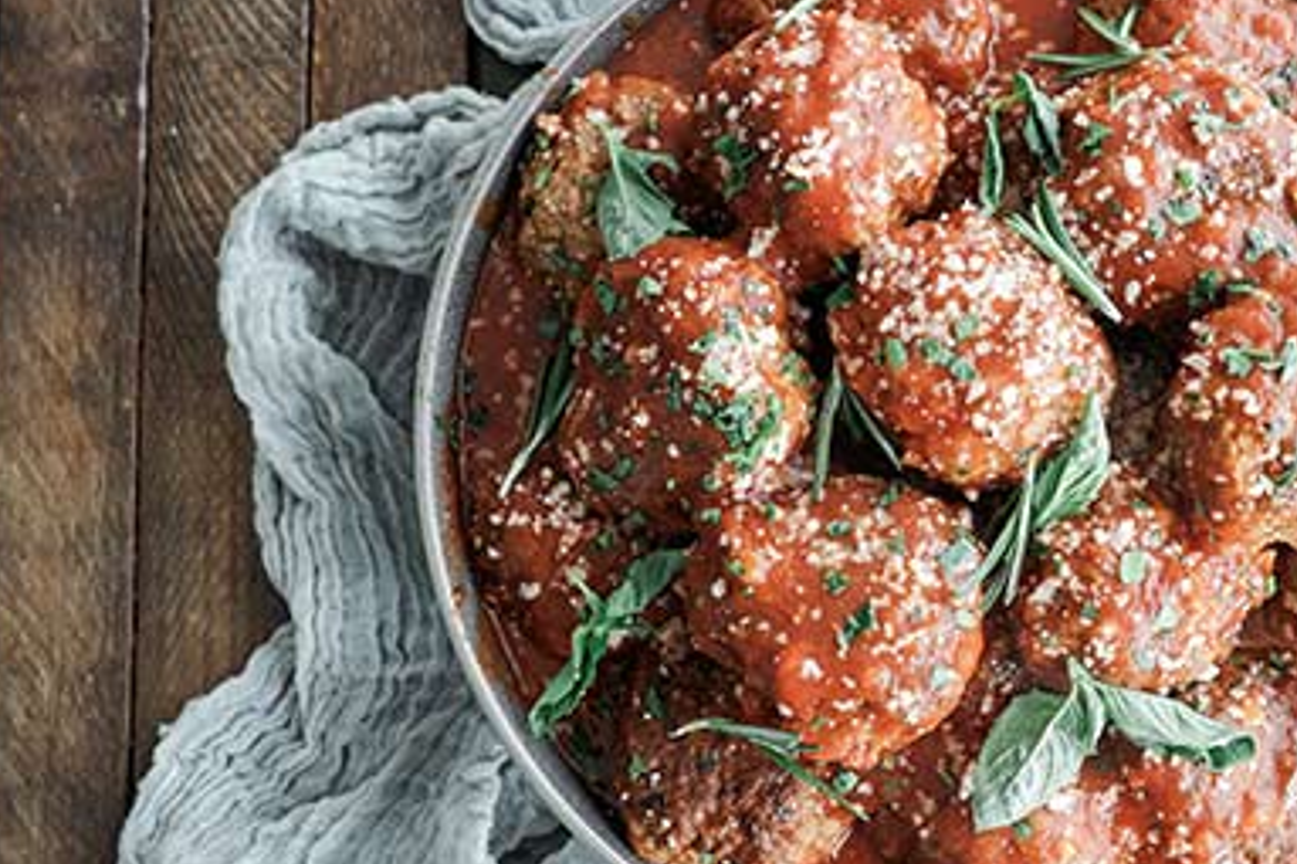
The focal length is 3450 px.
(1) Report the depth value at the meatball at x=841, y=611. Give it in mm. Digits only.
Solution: 607
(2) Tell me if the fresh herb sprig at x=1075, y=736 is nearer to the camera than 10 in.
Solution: No
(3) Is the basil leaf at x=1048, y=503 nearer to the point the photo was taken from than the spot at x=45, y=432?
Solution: Yes
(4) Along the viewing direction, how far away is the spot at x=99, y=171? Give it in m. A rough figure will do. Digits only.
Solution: 0.76
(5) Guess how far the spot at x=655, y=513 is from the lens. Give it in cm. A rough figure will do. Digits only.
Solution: 63
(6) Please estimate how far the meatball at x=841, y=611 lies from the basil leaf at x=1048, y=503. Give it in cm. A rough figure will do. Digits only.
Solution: 4
